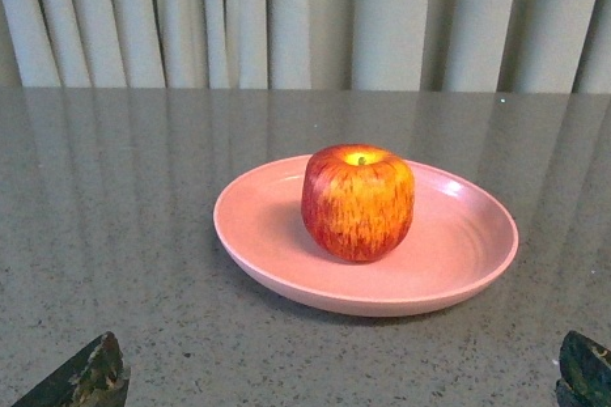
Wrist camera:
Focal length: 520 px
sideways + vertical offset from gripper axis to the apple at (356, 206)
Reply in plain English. Go 3.2cm right and 6.8cm down.
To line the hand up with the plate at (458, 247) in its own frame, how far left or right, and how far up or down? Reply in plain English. Move 10.7cm right and 11.4cm down.
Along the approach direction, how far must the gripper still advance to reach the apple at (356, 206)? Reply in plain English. Close to 18.7cm.
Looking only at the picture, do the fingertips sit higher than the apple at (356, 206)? No.
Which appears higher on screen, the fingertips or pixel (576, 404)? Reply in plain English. In the image, the fingertips appear higher than pixel (576, 404).
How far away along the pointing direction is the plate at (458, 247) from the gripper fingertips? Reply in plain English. Still 21.7cm.
